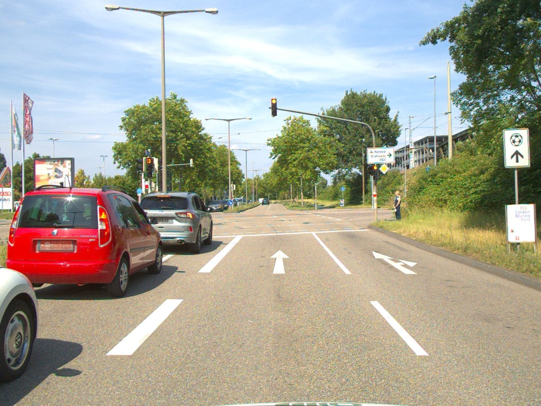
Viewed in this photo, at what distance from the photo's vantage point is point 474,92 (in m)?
17.4

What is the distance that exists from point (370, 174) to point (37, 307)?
66.9 m

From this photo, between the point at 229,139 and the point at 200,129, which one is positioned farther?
the point at 200,129

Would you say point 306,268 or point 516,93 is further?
point 516,93

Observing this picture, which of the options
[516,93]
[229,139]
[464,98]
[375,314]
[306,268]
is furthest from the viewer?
[229,139]

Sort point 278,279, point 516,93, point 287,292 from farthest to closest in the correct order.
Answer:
point 516,93 → point 278,279 → point 287,292

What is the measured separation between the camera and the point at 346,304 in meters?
7.97

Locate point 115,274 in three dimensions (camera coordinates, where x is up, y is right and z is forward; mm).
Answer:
(-1002, -2291, 8167)

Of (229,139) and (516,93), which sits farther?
(229,139)

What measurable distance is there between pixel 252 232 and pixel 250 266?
11.3 metres

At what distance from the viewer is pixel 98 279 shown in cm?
797

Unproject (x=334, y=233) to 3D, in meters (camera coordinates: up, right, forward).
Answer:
(-1.25, 2.70, 22.89)

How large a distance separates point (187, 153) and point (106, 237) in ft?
193

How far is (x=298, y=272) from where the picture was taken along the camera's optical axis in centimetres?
1153

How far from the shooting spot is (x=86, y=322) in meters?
6.77

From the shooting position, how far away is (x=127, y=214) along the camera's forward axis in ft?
27.6

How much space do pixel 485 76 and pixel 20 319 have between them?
16336mm

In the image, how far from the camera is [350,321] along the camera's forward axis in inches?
273

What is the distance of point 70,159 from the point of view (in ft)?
169

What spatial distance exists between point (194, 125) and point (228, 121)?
255 inches

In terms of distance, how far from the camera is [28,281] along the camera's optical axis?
488 centimetres

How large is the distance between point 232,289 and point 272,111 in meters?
18.7

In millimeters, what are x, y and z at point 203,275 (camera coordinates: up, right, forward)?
(-1368, -1319, 10845)
